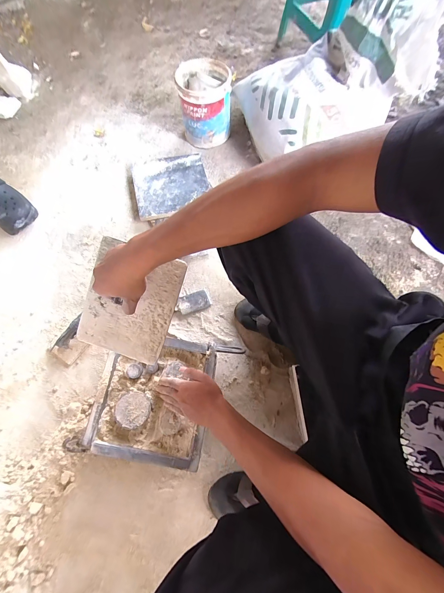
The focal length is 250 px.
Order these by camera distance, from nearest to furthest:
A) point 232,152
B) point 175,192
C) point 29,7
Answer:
point 175,192
point 232,152
point 29,7

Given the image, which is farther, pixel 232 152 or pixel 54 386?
pixel 232 152

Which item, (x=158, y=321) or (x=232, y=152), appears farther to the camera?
(x=232, y=152)

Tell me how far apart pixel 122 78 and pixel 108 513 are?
4.809 feet

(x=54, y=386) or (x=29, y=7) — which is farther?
(x=29, y=7)

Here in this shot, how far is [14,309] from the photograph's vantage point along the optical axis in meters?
0.701

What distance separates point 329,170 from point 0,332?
2.823 ft

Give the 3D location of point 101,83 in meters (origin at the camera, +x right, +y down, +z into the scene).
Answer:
(-0.485, -0.860, 1.003)

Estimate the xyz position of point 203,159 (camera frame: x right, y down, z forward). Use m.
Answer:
(-0.066, -0.489, 0.889)

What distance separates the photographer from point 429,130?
0.193 m

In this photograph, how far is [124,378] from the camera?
1.813 feet

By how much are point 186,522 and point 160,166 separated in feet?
3.275

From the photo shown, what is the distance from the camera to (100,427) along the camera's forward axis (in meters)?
0.513

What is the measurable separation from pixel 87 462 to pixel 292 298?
24.58 inches

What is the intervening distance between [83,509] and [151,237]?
64.9 cm

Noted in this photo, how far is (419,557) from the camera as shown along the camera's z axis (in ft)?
0.655

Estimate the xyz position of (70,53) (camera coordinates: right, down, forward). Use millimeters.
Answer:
(-642, -1031, 1055)

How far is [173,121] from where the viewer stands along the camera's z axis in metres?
0.953

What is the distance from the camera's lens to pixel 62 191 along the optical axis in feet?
2.695

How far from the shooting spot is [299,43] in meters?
1.146

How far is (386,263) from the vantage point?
2.547ft

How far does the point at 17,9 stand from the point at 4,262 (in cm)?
132.0

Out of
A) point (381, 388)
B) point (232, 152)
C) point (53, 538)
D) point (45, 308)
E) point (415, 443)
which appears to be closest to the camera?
point (415, 443)
